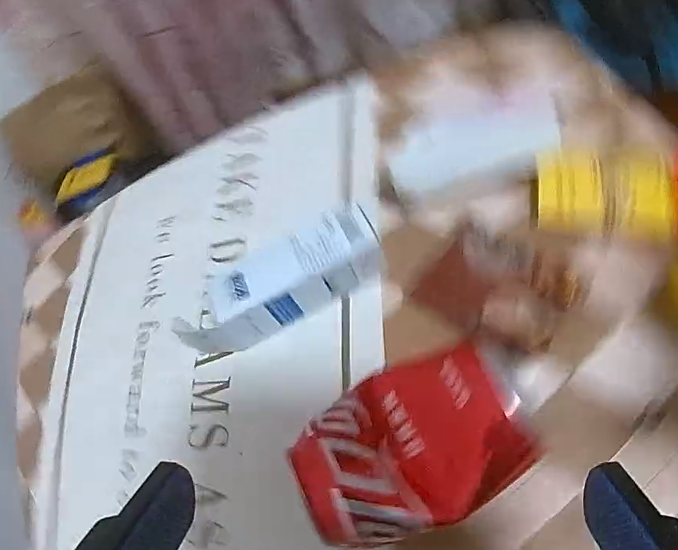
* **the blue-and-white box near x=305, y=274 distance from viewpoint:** 26.8 centimetres
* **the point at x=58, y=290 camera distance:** 36.5 centimetres
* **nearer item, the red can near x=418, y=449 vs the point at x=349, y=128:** the red can near x=418, y=449
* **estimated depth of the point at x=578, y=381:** 21.7 centimetres
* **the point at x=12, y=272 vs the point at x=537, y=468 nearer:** the point at x=537, y=468
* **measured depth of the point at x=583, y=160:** 26.9 centimetres
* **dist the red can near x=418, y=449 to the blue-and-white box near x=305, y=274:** 12.4 centimetres
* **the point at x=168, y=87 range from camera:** 77.7 centimetres
